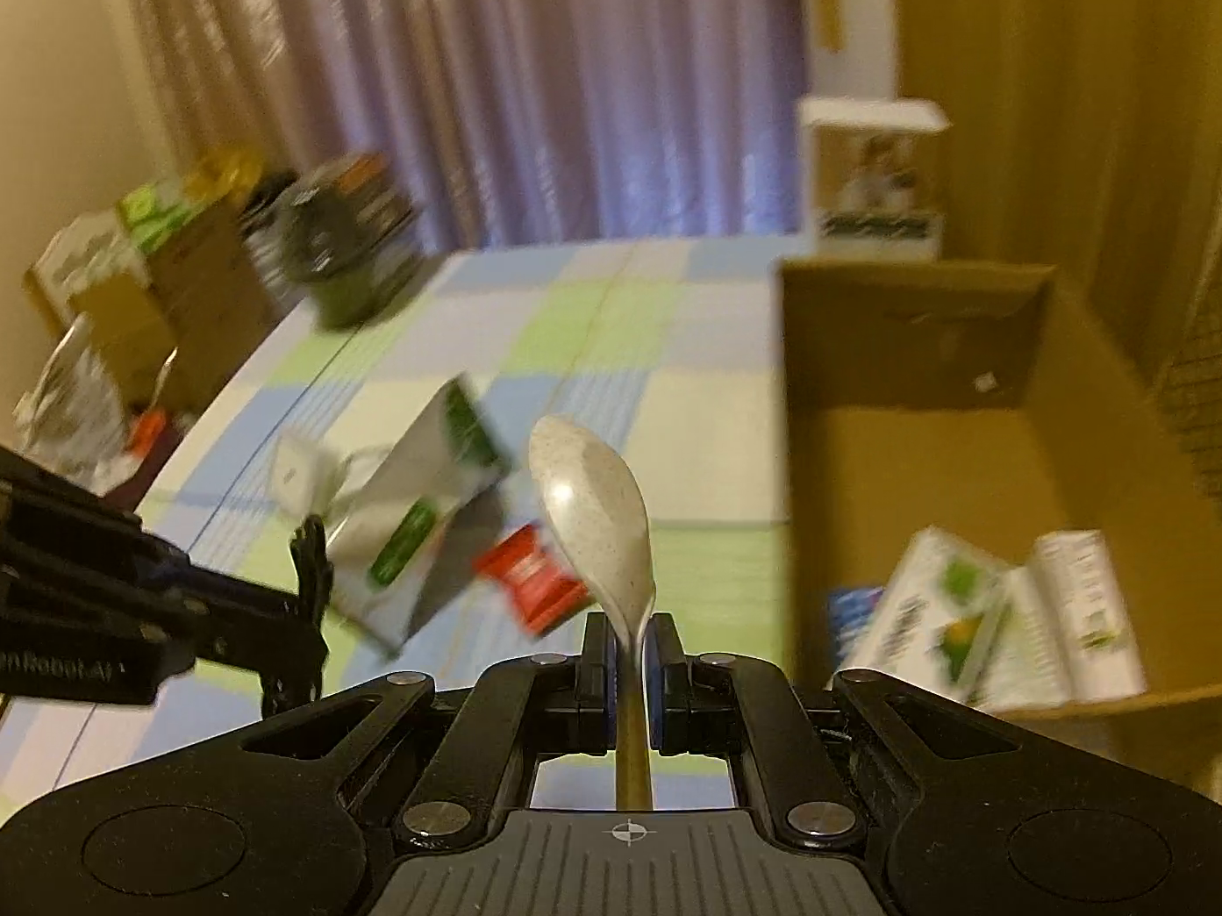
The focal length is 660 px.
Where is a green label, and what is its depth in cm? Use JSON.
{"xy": [418, 524], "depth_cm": 38.7}
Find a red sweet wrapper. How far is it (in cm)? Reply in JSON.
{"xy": [544, 595], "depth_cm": 39.1}
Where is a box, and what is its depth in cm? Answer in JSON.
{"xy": [871, 155], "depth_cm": 52.2}
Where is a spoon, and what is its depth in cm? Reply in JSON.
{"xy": [593, 504], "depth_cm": 14.6}
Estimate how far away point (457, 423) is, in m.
0.45
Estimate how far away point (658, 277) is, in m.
0.70
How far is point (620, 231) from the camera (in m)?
1.67
